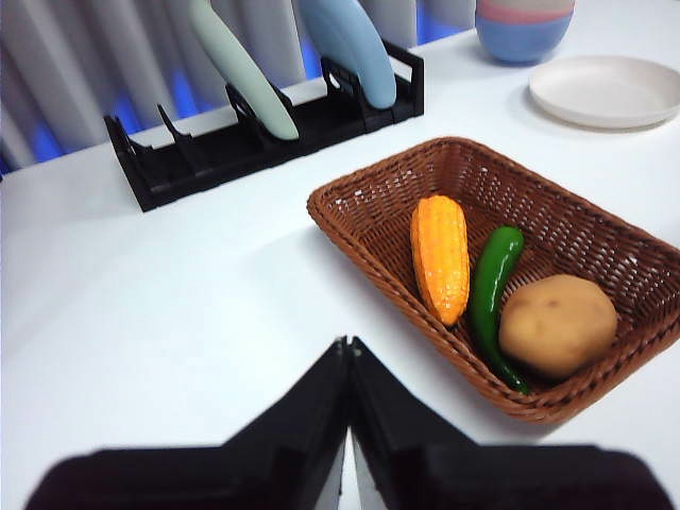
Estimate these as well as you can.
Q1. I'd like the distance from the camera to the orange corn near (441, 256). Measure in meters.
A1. 0.39 meters from the camera.

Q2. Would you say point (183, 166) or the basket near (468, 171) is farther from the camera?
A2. Point (183, 166), it's more distant.

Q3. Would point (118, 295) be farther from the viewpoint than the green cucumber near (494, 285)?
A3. yes

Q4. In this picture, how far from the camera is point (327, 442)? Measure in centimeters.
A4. Roughly 9 centimeters from the viewpoint.

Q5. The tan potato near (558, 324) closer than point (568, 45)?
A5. yes

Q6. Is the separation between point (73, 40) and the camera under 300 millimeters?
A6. no

